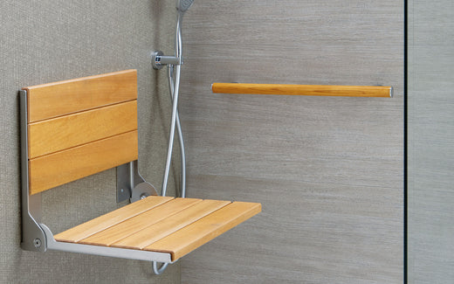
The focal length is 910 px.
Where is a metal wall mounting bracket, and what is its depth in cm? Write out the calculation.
Position in the image: (30, 201)
Endpoints: (21, 91), (33, 250)
Size in pixels = √((33 − 21)² + (250 − 91)²) = 159 px
Physical size ≈ 43.2 cm
Distance = focal length × physical size ÷ size in pixels = 910 × 43.2 ÷ 159 = 247.2 cm
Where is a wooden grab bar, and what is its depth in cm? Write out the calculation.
Position in the image: (302, 90)
Endpoints: (211, 86), (391, 92)
Size in pixels = √((391 − 211)² + (92 − 86)²) = 180 px
Physical size ≈ 60.1 cm
Distance = focal length × physical size ÷ size in pixels = 910 × 60.1 ÷ 180 = 303.8 cm
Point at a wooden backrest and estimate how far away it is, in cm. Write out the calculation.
Position in the image: (80, 128)
Endpoints: (29, 169), (136, 82)
Size in pixels = √((136 − 29)² + (169 − 82)²) = 138 px
Physical size ≈ 39.7 cm
Distance = focal length × physical size ÷ size in pixels = 910 × 39.7 ÷ 138 = 261.8 cm
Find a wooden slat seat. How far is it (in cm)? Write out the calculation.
Position in the image: (96, 147)
Endpoints: (21, 96), (192, 250)
Size in pixels = √((192 − 21)² + (250 − 96)²) = 230 px
Physical size ≈ 64.7 cm
Distance = focal length × physical size ÷ size in pixels = 910 × 64.7 ÷ 230 = 256.0 cm
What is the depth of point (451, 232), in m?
1.944
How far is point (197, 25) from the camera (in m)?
3.260
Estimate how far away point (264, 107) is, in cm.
319.5
